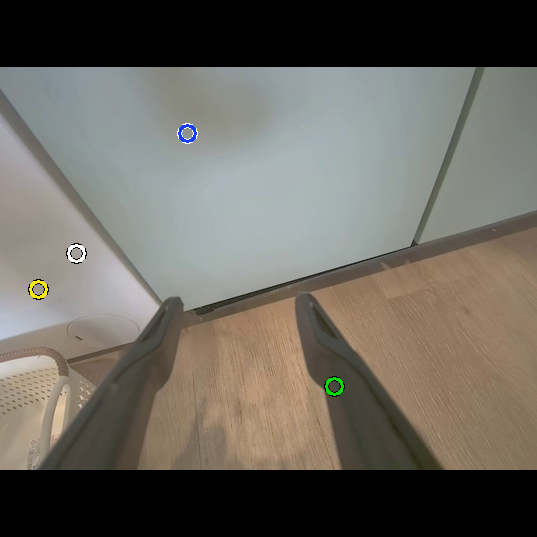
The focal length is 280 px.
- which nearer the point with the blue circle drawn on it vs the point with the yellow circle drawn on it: The point with the blue circle drawn on it
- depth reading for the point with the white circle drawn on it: 30.0 cm
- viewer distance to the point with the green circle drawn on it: 7.5 cm
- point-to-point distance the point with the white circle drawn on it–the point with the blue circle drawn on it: 19.7 cm
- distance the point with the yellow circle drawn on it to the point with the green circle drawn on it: 40.4 cm
